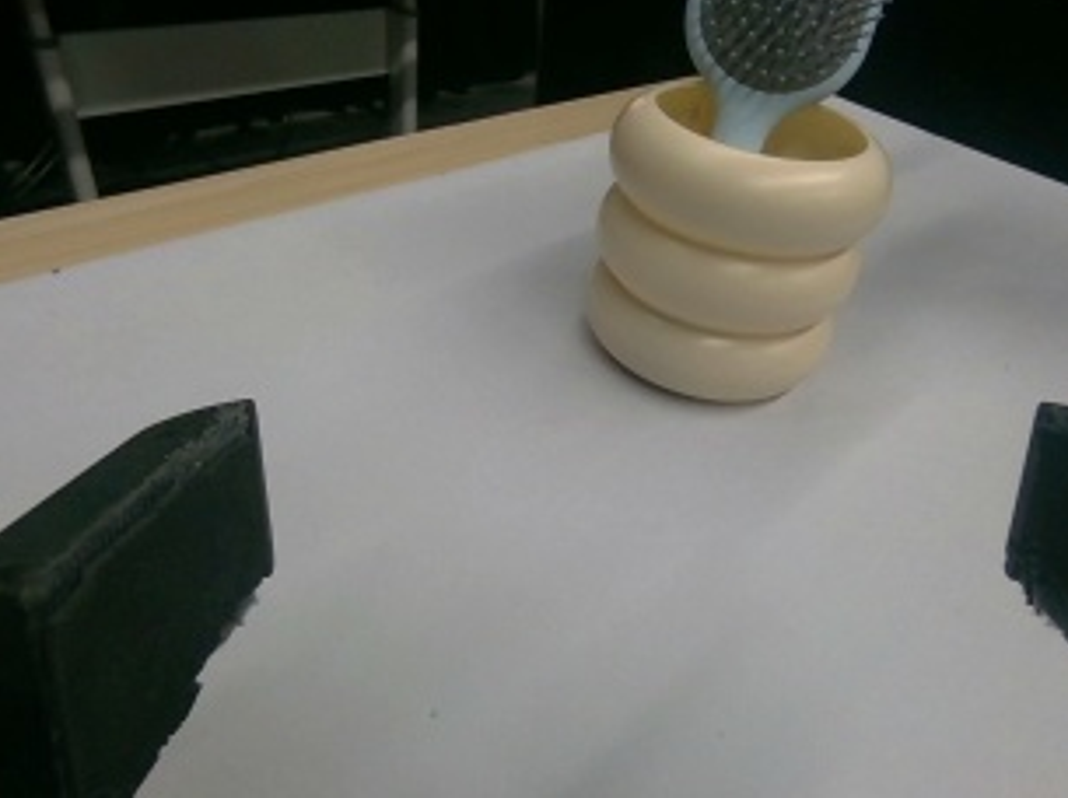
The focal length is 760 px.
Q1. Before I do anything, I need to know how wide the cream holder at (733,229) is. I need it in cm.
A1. approximately 9.7 cm

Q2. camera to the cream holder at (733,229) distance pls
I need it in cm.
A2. approximately 25.0 cm

